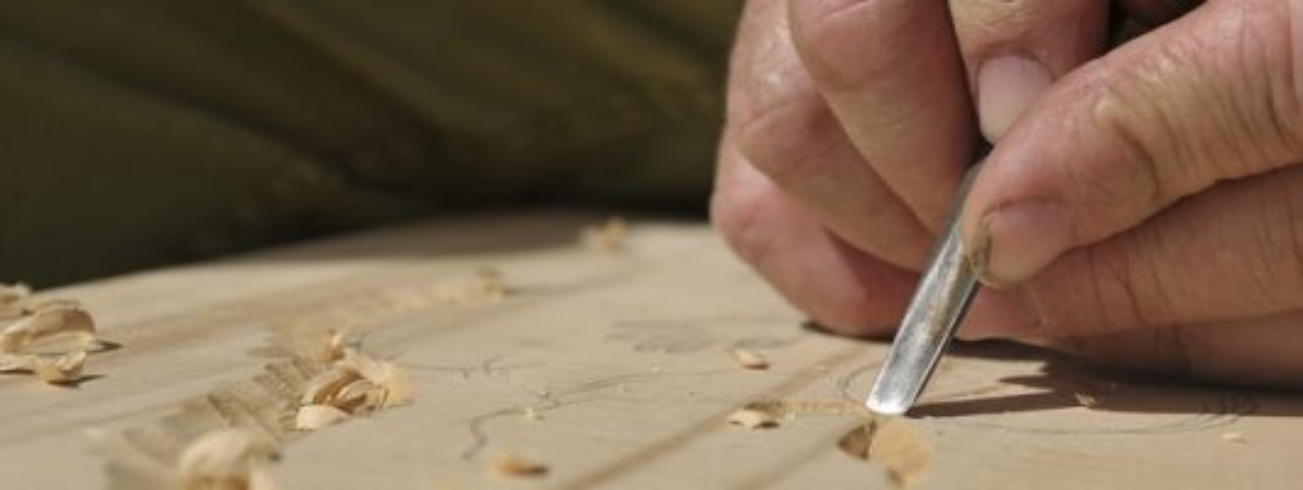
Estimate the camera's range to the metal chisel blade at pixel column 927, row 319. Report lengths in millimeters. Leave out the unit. 380
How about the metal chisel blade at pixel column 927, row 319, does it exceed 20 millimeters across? No
